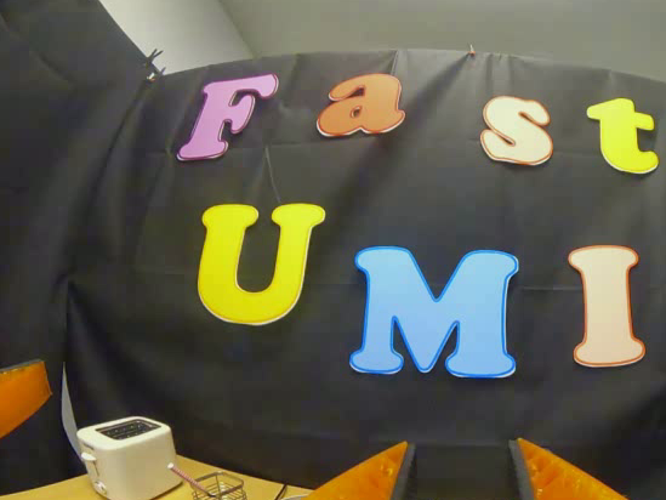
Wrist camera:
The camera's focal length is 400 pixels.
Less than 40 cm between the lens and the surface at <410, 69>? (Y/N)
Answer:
N
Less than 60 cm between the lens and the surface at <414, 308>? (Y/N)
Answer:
N
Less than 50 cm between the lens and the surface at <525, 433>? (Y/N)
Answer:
N
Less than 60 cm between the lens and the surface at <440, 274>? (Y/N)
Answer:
N
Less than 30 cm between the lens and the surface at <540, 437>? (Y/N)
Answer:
N
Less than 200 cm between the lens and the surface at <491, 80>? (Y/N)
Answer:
Y
